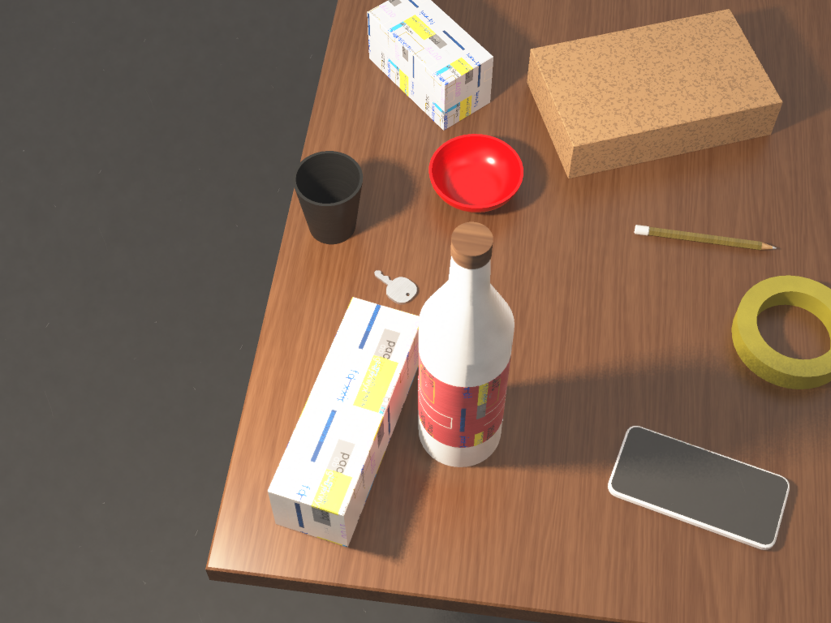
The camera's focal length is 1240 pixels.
In this image, which is closer: the bottle at 464,356 or the cup at 329,186? Answer in a sentence.

The bottle is closest.

How far does the camera sit from the spot at 694,474? Report lengths in m. Tell me briefly.

Somewhere near 1.11 metres.

Check if the bowl at 475,173 is closer to camera than the spot at 765,481.

No

